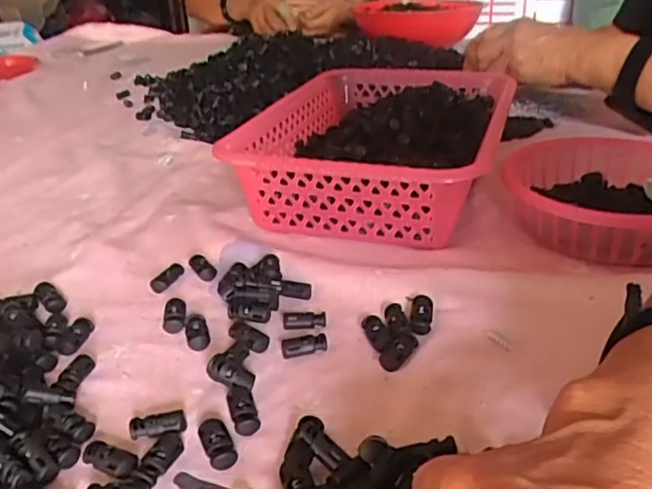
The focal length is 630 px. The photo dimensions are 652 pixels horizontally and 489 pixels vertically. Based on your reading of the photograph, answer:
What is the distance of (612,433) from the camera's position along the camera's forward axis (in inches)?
8.43

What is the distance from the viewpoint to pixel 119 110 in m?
0.851

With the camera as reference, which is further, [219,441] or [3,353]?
[3,353]

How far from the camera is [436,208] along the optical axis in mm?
452

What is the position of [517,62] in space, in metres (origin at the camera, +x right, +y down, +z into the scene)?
(0.217, -0.205, 0.704)

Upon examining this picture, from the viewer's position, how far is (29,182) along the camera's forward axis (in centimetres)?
63.0

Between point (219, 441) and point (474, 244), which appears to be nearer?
point (219, 441)

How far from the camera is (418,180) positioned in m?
0.434

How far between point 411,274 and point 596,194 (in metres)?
0.205

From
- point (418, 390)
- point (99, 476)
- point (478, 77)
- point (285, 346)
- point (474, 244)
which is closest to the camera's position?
point (99, 476)

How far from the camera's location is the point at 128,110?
2.793ft

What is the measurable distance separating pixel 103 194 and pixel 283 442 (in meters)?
0.368

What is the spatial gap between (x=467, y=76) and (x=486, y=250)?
25.1cm

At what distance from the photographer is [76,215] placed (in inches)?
22.52

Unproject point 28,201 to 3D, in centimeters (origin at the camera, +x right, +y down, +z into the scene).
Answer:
(-27.4, -4.0, 59.3)

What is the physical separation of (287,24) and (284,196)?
762 millimetres

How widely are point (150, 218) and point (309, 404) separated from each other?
27.0cm

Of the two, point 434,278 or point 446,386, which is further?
point 434,278

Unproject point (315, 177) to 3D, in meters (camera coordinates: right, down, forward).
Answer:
(-0.007, -0.049, 0.463)

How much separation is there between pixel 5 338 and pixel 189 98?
507 millimetres

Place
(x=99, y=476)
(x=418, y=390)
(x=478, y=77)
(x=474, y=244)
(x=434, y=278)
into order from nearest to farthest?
(x=99, y=476) → (x=418, y=390) → (x=434, y=278) → (x=474, y=244) → (x=478, y=77)

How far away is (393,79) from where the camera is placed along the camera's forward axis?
0.680 meters

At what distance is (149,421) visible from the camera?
327 mm
